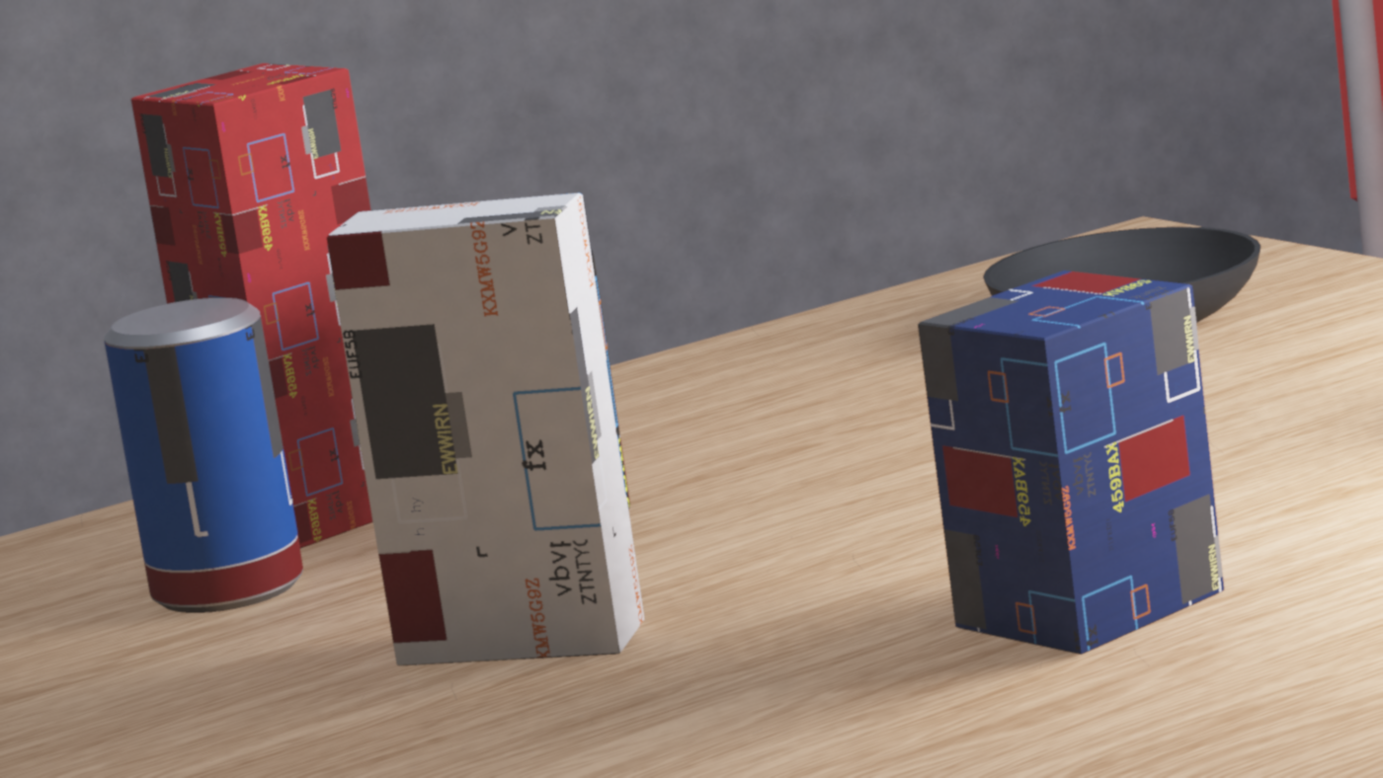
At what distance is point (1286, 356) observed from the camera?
175.7cm

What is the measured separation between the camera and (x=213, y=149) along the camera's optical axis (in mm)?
1627

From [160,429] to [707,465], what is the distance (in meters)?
0.267

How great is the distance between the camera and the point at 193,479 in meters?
1.578

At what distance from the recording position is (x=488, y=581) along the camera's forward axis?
1473 mm

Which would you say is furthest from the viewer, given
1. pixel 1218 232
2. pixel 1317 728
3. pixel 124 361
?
pixel 1218 232

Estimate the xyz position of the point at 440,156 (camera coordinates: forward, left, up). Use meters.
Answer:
(4.746, 0.314, 0.291)

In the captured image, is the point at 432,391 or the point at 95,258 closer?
the point at 432,391

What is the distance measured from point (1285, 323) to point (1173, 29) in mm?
3274

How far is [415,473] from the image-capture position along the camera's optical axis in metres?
1.467

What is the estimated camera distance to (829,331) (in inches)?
75.78

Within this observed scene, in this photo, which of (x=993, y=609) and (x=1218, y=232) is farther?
(x=1218, y=232)

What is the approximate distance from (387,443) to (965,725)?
26.7 centimetres

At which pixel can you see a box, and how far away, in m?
(1072, 458), 1.380 m

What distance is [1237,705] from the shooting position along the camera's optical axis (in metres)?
1.322

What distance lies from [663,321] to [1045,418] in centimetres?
351.6

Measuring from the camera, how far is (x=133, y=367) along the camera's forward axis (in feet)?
5.157

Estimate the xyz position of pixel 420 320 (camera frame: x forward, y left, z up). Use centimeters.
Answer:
(144.9, 10.4, 2.6)
